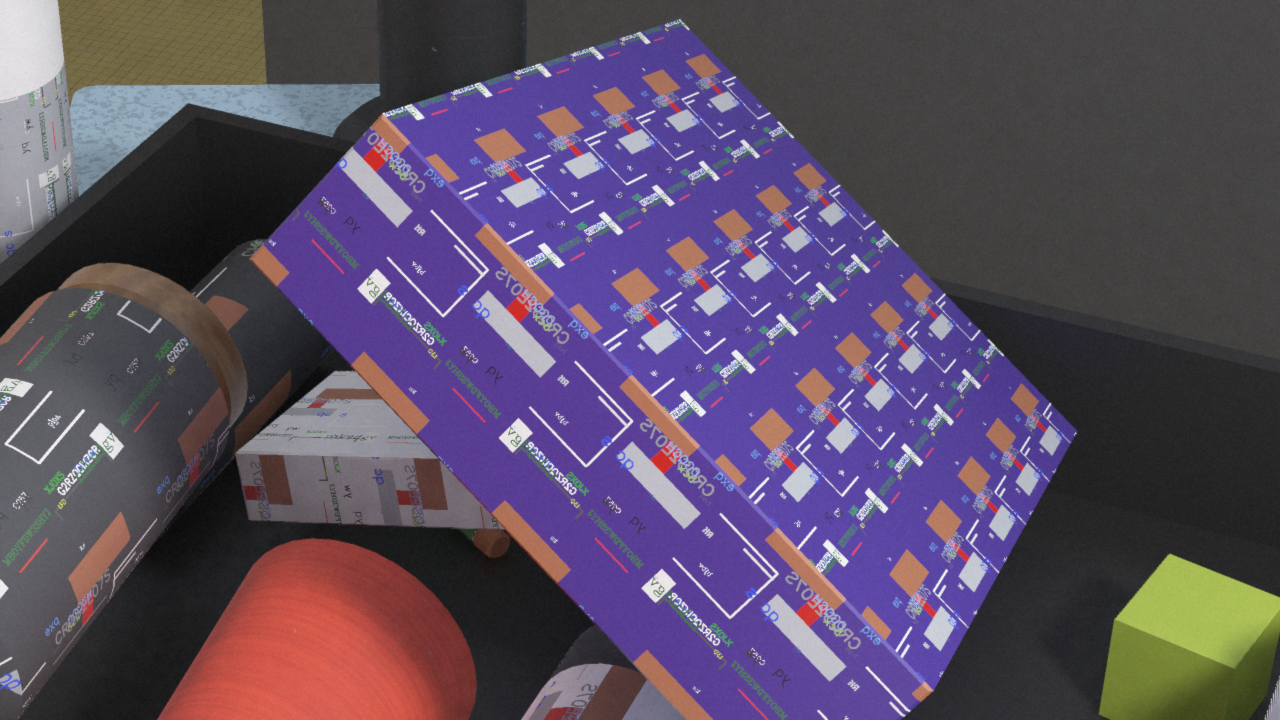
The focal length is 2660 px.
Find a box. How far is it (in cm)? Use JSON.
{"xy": [681, 375], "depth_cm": 69.0}
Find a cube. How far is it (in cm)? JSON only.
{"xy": [1191, 648], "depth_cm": 82.9}
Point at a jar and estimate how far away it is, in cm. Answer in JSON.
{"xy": [98, 450], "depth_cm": 79.4}
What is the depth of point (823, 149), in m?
1.431
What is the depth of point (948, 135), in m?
1.404
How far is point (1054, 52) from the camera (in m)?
1.361
